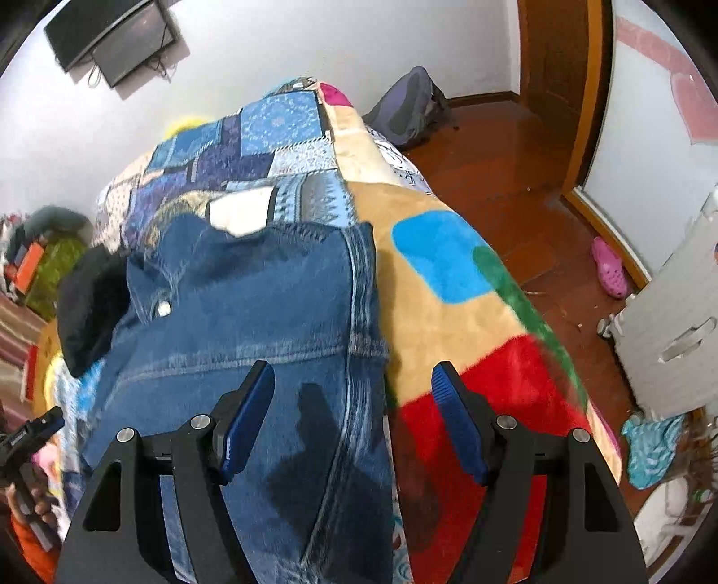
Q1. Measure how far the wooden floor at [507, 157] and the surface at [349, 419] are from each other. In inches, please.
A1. Somewhere around 55.2 inches.

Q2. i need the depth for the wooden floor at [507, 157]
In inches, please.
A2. It's roughly 41.5 inches from the lens.

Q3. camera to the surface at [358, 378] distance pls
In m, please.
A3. 0.145 meters or so.

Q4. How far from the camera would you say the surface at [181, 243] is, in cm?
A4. Roughly 25.4 centimeters from the viewpoint.

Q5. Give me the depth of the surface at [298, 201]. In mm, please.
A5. Looks like 273 millimeters.

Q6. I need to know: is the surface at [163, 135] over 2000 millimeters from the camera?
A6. No.

